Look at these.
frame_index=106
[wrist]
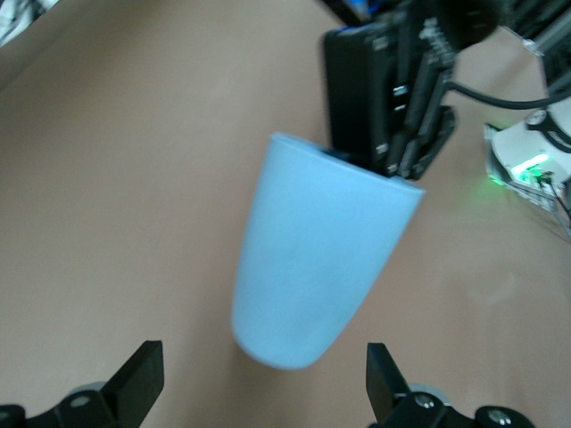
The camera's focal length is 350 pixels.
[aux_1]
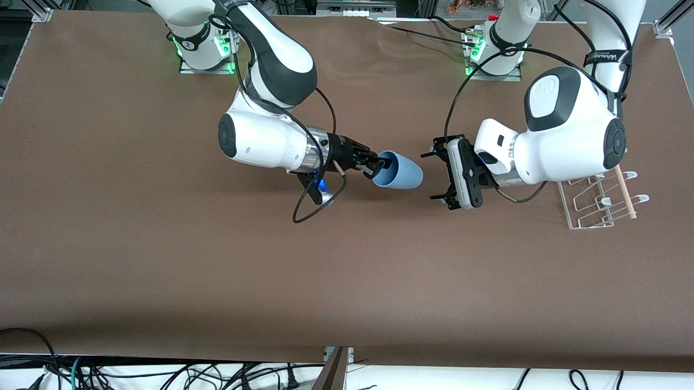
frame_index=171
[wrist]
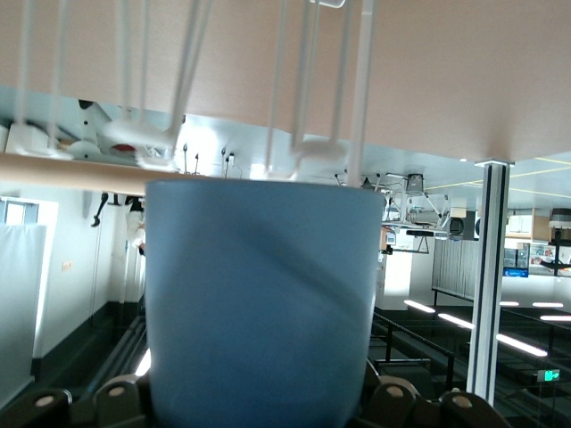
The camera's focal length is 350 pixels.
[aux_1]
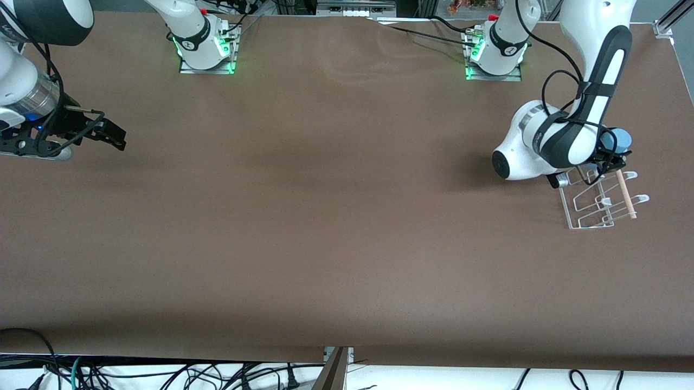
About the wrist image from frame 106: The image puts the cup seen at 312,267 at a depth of 23 centimeters.
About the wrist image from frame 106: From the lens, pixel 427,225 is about 69 centimeters away.
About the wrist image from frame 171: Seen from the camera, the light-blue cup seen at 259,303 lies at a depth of 9 centimeters.
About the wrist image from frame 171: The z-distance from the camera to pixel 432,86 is 42 centimeters.
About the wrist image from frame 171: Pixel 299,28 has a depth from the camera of 32 centimeters.
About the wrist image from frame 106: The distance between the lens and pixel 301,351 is 26 centimeters.
